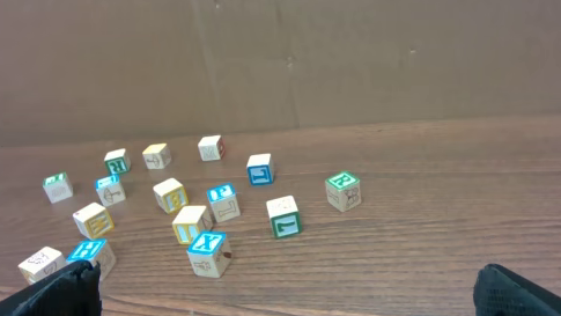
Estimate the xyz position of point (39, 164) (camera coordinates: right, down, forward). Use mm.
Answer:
(-451, 13, 719)

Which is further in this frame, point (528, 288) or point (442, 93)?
point (442, 93)

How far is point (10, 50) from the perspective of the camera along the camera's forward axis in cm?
77.2

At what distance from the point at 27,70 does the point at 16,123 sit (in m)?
0.162

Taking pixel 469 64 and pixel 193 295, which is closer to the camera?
pixel 193 295

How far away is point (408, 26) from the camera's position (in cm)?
52.9

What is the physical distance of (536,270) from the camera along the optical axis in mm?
300

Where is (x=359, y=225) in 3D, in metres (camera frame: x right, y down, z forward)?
(0.083, 0.071, 0.395)

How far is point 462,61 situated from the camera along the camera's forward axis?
21.04 inches

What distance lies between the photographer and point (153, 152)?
23.39 inches

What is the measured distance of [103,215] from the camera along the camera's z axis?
464mm

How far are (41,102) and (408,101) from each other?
2.473 ft

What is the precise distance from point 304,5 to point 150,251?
0.400 metres

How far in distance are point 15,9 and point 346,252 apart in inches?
30.10

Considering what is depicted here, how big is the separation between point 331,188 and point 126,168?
0.362 meters

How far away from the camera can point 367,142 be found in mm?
559

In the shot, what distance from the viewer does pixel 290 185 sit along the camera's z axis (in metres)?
0.490

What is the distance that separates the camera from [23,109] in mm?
845

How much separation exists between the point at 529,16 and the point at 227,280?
1.671ft

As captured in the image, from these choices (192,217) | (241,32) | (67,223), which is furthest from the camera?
(241,32)

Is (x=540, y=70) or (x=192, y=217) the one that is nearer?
(x=192, y=217)

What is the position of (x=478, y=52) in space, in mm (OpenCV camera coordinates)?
(286, -152, 523)

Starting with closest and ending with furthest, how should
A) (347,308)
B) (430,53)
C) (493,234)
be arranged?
(347,308)
(493,234)
(430,53)
